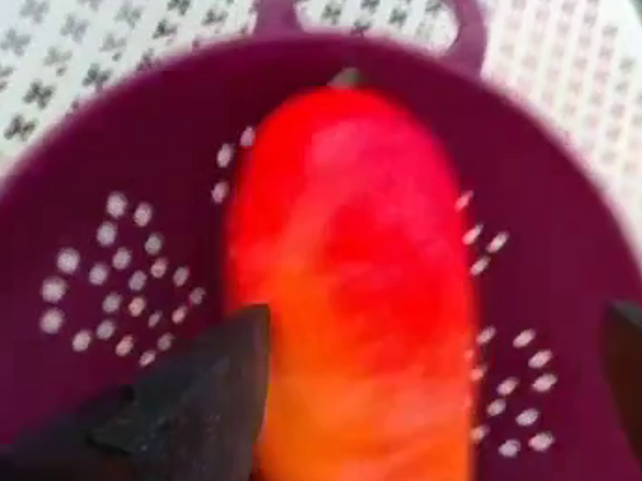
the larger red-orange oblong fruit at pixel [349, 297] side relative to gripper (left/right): left
